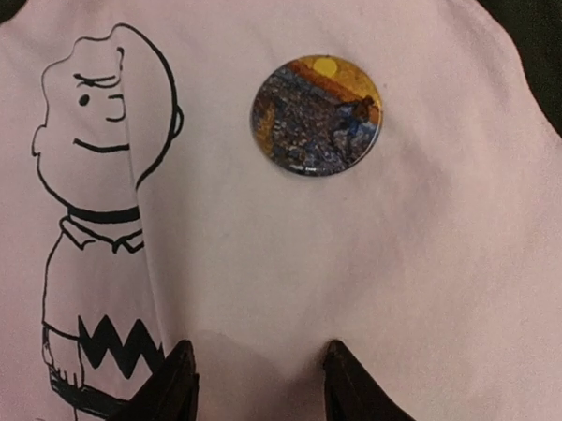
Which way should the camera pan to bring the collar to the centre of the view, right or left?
left
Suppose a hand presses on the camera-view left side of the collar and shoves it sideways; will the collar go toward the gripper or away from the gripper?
toward the gripper
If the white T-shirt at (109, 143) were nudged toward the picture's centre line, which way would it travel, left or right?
right
